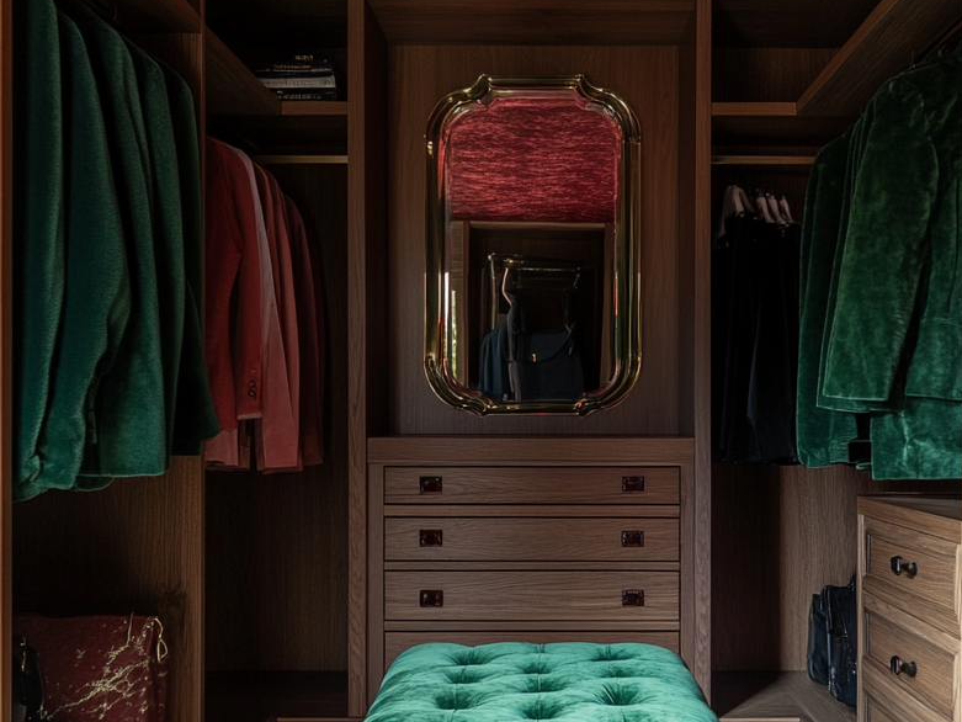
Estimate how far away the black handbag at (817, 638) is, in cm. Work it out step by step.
Endpoints: (817, 593), (817, 682)
Actual size ≈ 27.7 cm
Size in the image = 682 − 593 = 89 px
Focal length ≈ 1070 px
Distance = focal length × actual size / size in the image = 1070 × 27.7 / 89 = 333.0 cm
